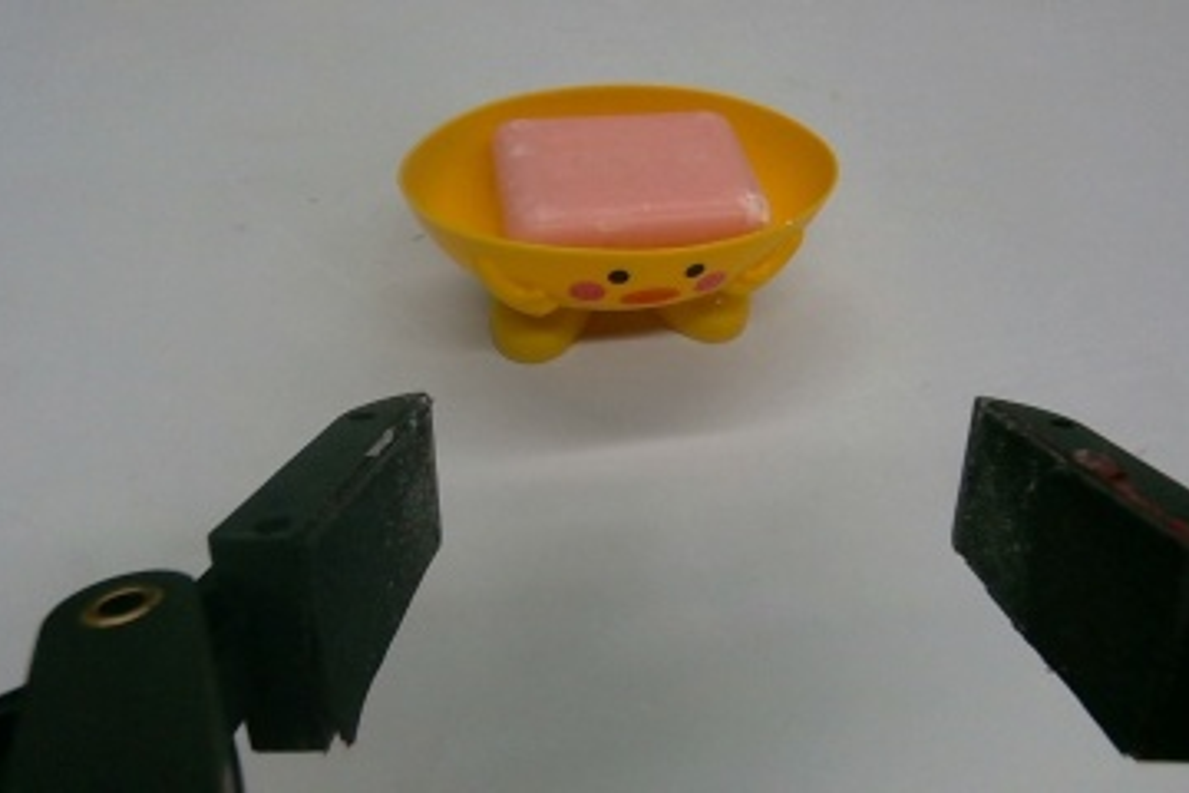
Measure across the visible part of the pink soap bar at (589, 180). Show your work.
Physical span ≈ 7.4 cm
Edges: (497, 180), (754, 180)
Apparent span = 754 - 497 = 257 px
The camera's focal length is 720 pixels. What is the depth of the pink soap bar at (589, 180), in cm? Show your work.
Depth = focal length * physical span / apparent span = 720 * 7.4 / 257 = 20.7 cm
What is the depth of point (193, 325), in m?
0.229
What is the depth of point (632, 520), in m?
0.206
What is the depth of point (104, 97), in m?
0.289
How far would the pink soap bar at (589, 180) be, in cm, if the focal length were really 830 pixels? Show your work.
Depth = focal length * physical span / apparent span = 830 * 7.4 / 257 = 23.9 cm
